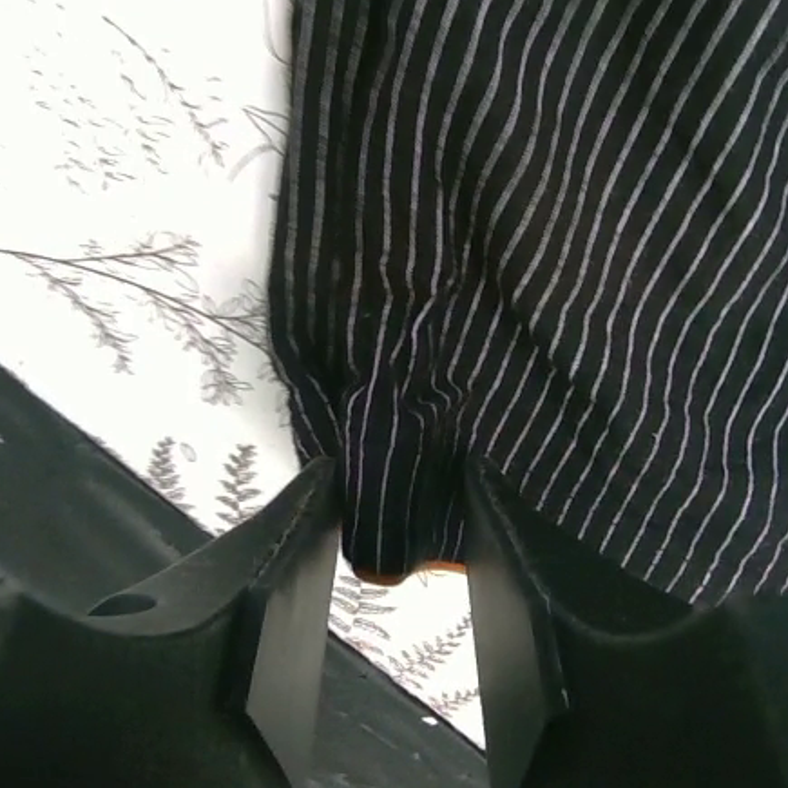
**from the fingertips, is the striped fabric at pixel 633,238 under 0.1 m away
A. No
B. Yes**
B.

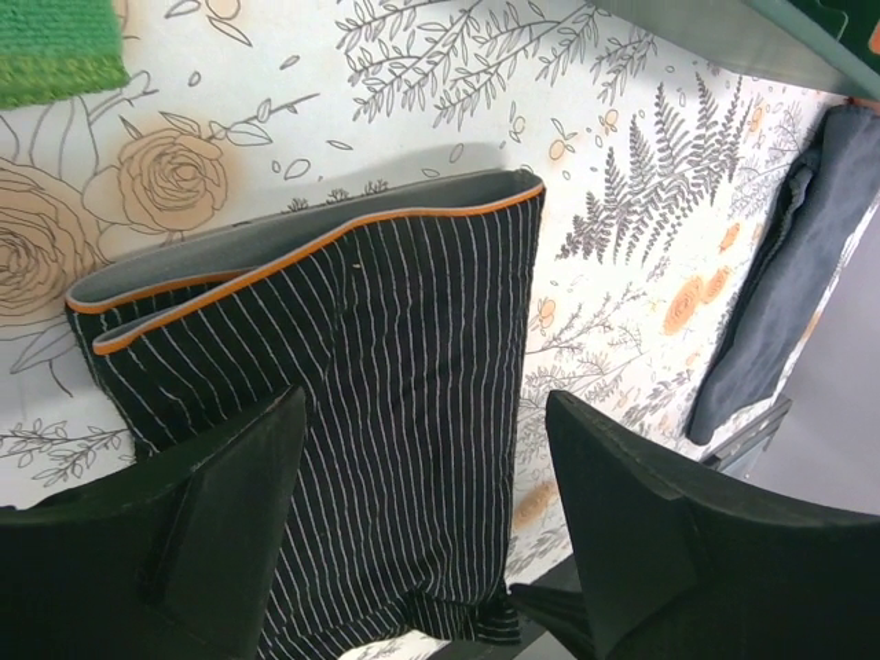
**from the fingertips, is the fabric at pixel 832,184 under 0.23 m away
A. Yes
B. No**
B.

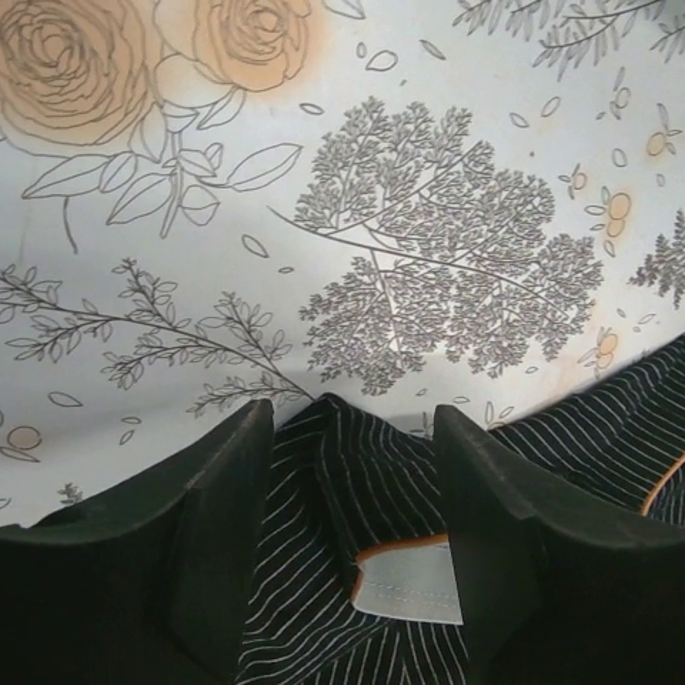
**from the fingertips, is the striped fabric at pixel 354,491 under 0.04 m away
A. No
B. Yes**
B.

